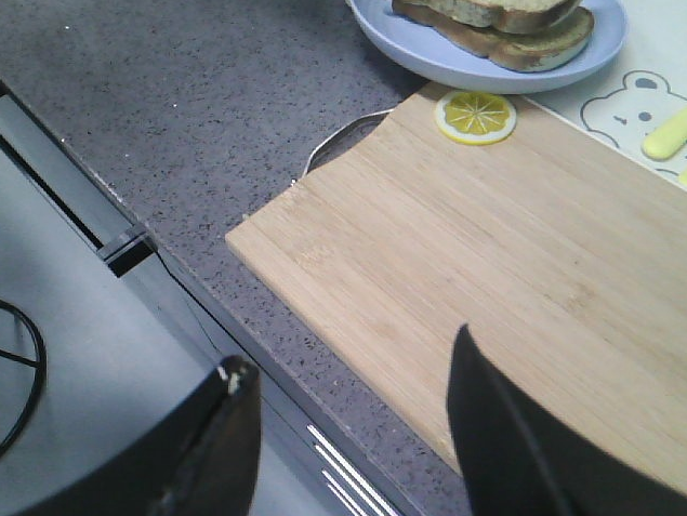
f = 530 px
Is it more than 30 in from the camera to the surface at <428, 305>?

No

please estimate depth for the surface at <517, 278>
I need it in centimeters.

About 32.3 cm.

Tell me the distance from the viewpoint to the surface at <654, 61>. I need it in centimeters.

I'd say 44.3 cm.

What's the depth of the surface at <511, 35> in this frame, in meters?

Its depth is about 0.402 m.

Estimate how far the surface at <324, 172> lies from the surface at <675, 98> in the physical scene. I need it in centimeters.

28.5 cm or so.

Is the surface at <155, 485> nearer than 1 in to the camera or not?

No

